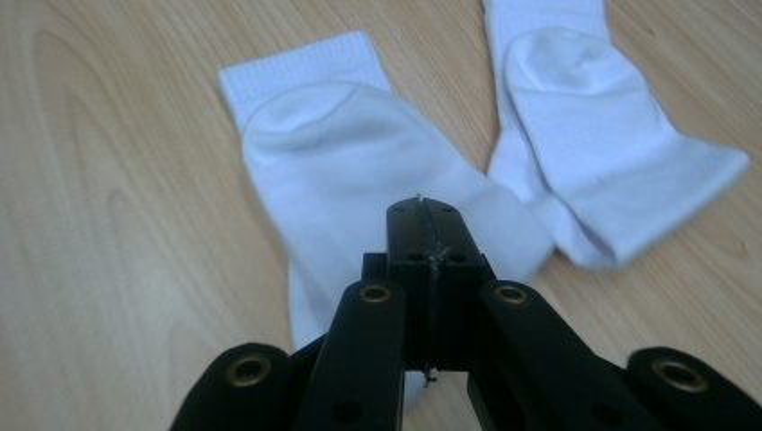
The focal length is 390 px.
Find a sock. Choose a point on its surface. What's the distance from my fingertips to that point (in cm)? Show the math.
Where the fingertips would meet: at (411, 237), depth ≈ 11.2 cm
Sock: at (622, 175), depth ≈ 16.5 cm
Ahead = object depth − fingertip depth = 16.5 − 11.2 = 5.3 cm
Right of the fingertips ≈ 9.4 cm
Down from the fingertips ≈ -2.4 cm
Straight-line distance = √(ahead² + right² + down²) = √(5.3² + 9.4² + (-2.4)²) = 11.1 cm
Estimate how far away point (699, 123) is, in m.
0.202
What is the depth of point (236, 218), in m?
0.153
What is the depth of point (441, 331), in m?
0.079
